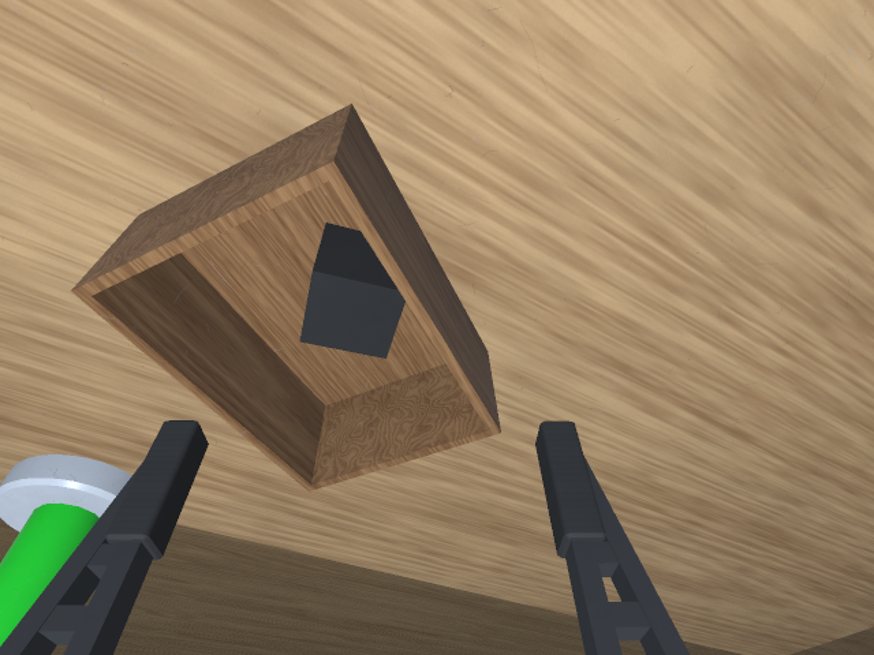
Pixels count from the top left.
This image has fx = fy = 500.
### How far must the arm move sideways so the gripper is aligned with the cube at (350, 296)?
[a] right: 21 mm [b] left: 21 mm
b

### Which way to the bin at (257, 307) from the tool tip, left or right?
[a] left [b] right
a

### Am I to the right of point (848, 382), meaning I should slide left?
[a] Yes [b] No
b

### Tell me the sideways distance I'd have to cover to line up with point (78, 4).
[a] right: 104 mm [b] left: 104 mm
b

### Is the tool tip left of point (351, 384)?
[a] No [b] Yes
a

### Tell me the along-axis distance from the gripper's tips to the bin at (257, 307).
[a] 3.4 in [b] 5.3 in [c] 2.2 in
b

